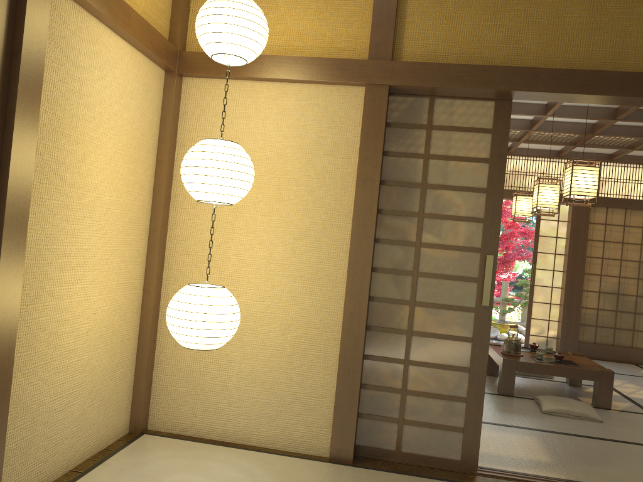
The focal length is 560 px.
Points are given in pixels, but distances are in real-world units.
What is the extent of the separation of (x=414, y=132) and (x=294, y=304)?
4.23 feet

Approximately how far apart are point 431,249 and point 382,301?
44cm

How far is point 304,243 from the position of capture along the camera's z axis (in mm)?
3373

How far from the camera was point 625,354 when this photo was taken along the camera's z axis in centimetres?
803

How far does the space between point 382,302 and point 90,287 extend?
5.45 ft

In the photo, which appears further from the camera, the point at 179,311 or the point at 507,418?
the point at 507,418

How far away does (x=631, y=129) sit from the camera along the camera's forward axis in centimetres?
662

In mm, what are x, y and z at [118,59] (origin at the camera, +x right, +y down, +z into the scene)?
(-1055, -941, 2892)

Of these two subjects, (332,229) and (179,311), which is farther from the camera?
(332,229)

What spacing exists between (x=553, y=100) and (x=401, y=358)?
1.77m

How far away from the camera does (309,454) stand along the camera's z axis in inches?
131

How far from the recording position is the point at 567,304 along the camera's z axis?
812 cm

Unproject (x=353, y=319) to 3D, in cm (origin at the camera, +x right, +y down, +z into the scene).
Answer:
(19, 46, 327)

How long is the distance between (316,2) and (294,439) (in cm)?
266

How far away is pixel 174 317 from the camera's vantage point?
2.61 meters

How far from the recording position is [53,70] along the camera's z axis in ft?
7.84

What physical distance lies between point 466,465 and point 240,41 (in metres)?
2.69

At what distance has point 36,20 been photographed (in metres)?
2.19

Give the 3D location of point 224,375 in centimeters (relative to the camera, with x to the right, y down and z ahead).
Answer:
(-60, 83, 343)

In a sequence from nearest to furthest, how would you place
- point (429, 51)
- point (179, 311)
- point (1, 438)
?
point (1, 438) < point (179, 311) < point (429, 51)

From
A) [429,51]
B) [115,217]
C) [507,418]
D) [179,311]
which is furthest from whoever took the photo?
[507,418]

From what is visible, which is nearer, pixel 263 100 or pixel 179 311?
pixel 179 311

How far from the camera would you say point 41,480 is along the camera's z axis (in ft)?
8.49
